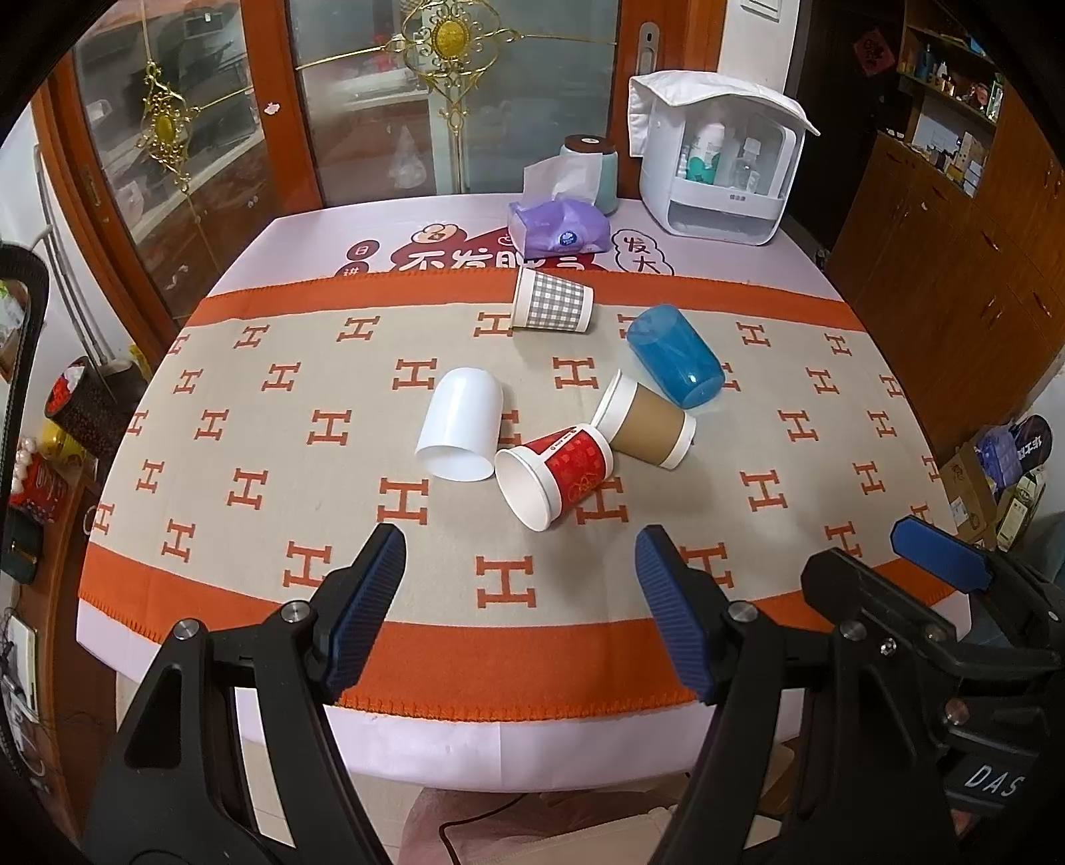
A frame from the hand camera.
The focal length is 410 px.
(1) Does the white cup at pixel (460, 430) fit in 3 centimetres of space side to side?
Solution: no
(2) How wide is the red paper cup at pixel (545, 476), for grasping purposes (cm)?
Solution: It's about 5.9 centimetres across.
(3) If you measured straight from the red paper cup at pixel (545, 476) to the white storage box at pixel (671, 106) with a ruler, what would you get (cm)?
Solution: About 60.4 centimetres.
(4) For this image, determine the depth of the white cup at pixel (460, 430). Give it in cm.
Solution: Looks like 33.5 centimetres.
